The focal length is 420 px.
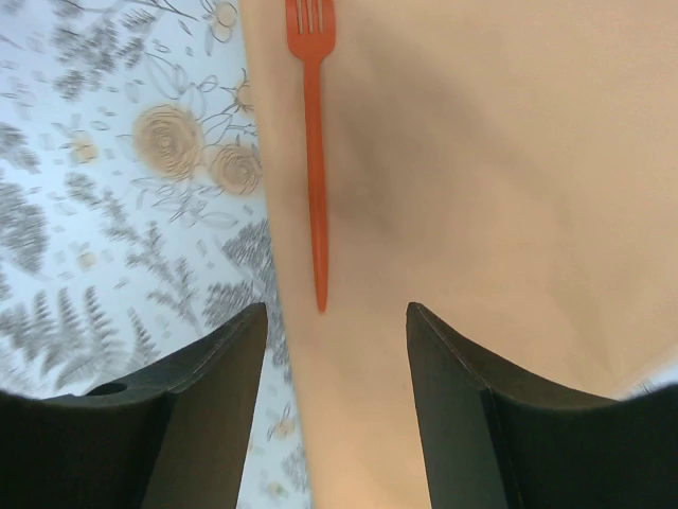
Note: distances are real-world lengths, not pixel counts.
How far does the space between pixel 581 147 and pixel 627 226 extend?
49 millimetres

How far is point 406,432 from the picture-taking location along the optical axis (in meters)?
0.272

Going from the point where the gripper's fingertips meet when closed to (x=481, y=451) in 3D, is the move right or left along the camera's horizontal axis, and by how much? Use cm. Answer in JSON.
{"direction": "right", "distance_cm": 2.6}

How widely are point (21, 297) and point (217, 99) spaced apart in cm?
20.4

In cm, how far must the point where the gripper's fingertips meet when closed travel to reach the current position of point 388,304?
10.5

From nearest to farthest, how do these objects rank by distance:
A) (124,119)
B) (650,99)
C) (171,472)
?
(171,472) → (650,99) → (124,119)

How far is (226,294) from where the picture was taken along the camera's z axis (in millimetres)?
264

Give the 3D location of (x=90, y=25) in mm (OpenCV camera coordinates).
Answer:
(-137, -128, 226)

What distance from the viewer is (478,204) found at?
0.734 feet

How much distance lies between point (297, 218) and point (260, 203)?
0.93 inches

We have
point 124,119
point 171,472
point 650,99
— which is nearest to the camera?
point 171,472

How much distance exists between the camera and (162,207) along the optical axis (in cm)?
25.2

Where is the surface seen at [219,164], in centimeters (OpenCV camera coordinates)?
(-6.9, -5.4, 23.9)

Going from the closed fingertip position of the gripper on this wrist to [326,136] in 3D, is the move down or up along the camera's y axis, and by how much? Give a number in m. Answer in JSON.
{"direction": "up", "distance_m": 0.085}

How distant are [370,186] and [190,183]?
106mm

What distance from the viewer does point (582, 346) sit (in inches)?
9.41

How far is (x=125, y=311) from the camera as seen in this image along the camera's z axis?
0.279m

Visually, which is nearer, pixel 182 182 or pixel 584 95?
pixel 584 95

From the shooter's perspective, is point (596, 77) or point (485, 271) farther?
point (485, 271)

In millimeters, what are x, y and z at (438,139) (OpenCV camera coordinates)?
(51, -62, 216)

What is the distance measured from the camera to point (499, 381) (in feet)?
0.259

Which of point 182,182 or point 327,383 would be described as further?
point 327,383

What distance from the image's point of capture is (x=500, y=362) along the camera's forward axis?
92 mm

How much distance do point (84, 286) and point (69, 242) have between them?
0.031 meters

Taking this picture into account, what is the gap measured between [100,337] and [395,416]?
21.1 centimetres

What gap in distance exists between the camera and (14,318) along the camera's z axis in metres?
0.296

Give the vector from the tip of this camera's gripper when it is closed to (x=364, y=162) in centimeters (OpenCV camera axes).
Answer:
(1.5, -7.1, 7.7)
